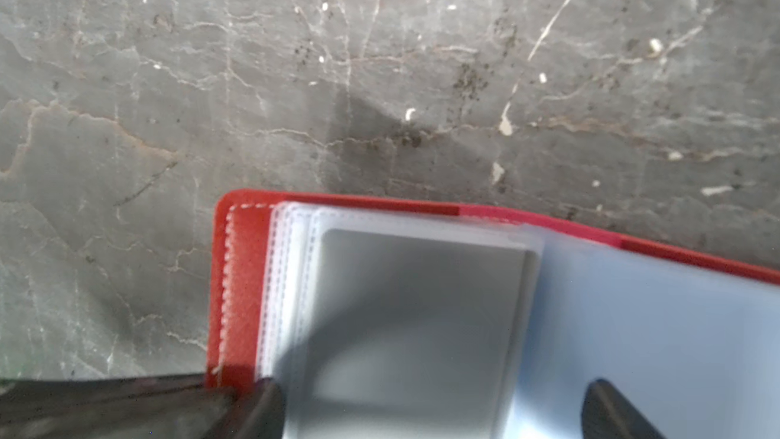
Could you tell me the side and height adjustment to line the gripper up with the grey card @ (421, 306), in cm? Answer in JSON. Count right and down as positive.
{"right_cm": 0, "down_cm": -2}

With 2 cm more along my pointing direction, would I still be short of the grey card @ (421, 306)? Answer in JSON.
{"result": false}

